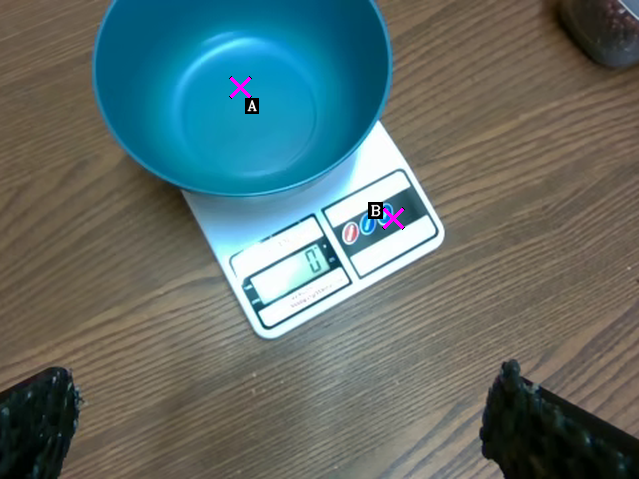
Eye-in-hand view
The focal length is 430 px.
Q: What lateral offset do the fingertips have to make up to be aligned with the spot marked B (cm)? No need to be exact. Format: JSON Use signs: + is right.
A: {"right_cm": 7}
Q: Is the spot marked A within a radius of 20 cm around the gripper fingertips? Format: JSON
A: {"result": false}
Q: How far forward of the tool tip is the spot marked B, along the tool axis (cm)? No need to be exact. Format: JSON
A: {"result_cm": 21}
